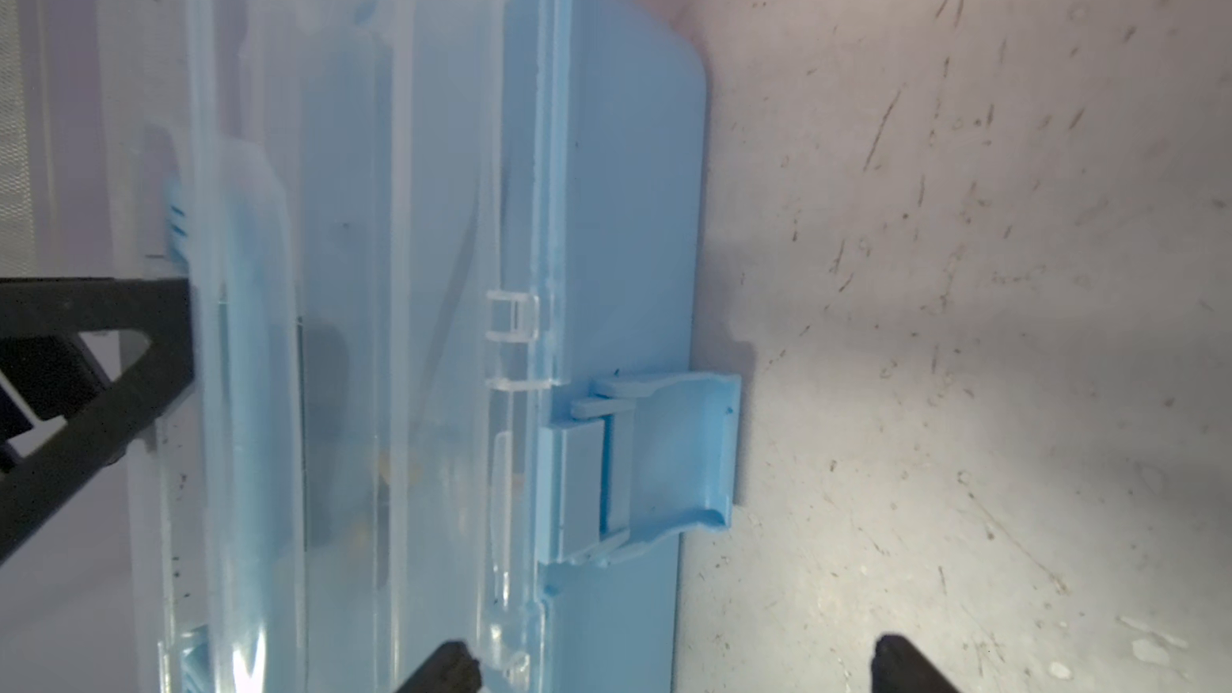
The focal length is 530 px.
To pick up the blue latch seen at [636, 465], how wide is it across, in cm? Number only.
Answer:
4.8
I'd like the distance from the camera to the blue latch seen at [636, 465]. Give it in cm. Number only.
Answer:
14.9
